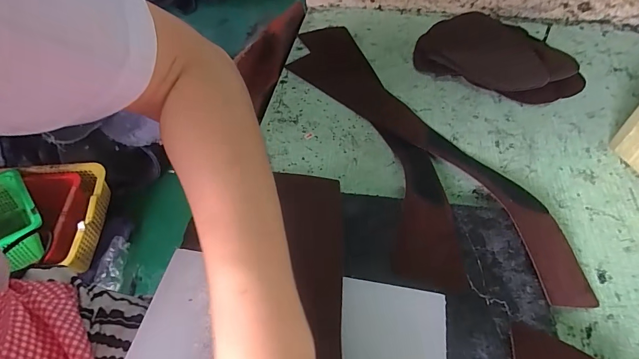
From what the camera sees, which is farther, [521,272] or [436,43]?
[436,43]

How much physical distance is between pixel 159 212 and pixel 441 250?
3.905 feet

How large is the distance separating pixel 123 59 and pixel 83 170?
1.141 m

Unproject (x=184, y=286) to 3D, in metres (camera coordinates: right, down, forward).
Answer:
(-0.096, 0.076, 0.249)

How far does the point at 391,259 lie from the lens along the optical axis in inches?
11.31

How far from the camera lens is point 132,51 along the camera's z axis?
20.6cm

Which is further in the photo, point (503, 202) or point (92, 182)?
point (92, 182)

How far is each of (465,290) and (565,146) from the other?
0.223 m

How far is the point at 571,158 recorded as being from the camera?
0.372m

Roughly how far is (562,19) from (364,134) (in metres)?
0.382

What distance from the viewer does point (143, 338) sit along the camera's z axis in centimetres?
22.7

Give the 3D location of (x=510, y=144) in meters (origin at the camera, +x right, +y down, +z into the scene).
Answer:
(0.210, -0.039, 0.388)

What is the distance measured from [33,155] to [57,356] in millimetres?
1075

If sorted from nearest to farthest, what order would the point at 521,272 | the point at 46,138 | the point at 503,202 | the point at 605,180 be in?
the point at 521,272 < the point at 503,202 < the point at 605,180 < the point at 46,138

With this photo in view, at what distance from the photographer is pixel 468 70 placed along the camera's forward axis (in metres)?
0.446

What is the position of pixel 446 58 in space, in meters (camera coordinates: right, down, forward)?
(0.164, -0.157, 0.456)

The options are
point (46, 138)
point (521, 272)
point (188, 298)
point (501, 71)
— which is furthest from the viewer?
point (46, 138)

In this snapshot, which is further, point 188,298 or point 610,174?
point 610,174

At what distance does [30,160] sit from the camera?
112.9cm

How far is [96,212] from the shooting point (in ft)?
3.624

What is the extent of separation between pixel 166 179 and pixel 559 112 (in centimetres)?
123.3

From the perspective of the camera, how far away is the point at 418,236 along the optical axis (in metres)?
0.295

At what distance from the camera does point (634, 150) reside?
350 mm
